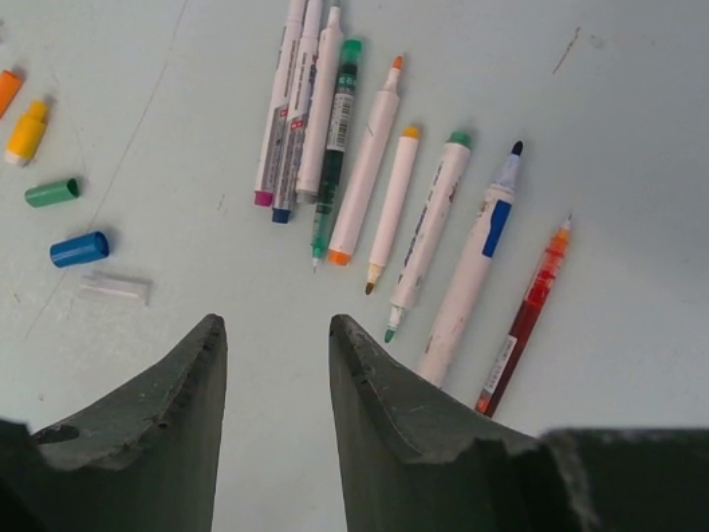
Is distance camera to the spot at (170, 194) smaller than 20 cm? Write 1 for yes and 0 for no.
0
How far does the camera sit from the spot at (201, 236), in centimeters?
Approximately 32.0 cm
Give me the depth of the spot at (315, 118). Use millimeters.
Approximately 303 mm
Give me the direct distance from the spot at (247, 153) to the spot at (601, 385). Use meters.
Approximately 0.217 m
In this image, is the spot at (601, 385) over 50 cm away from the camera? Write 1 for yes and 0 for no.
0
